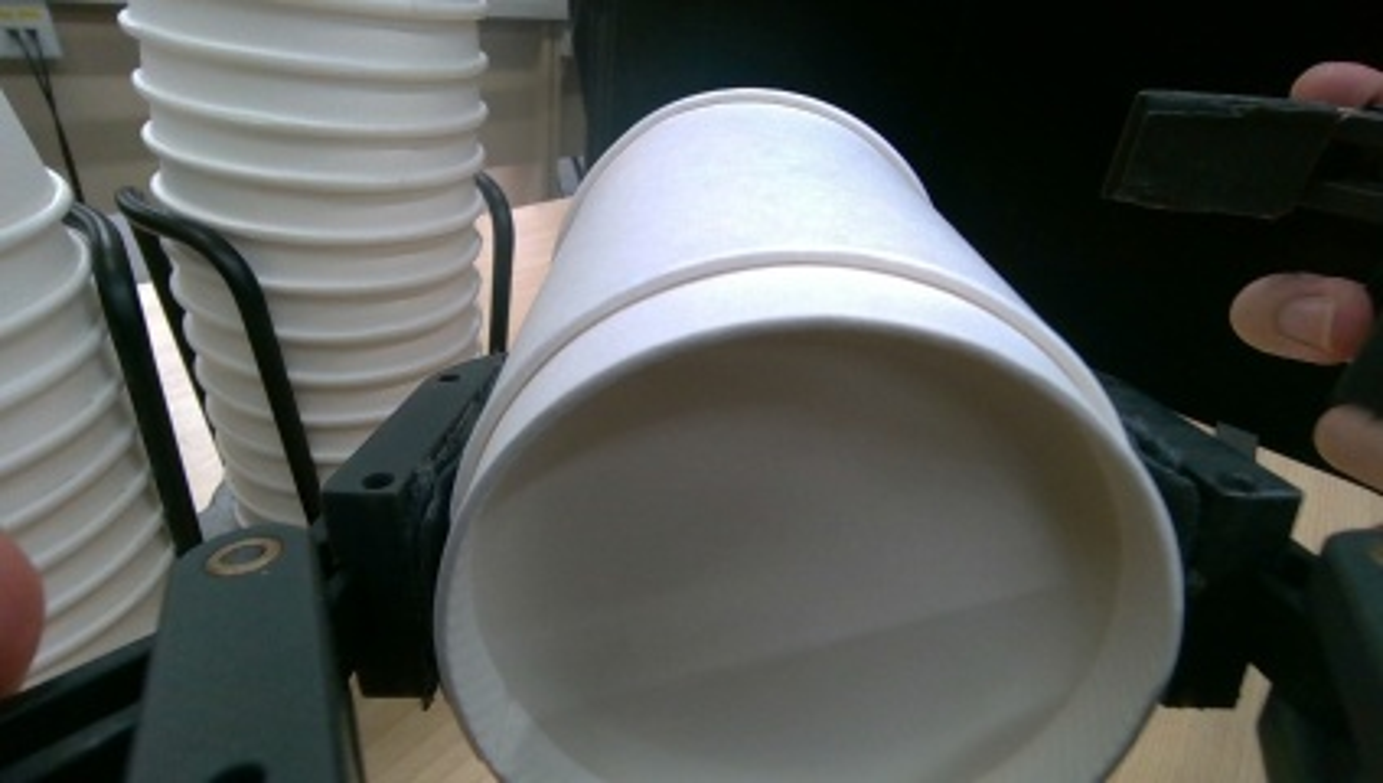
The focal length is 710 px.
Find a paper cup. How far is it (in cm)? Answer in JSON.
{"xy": [810, 562], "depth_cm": 6.9}
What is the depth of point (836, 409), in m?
0.063
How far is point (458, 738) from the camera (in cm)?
20.4
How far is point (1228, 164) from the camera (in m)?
0.155
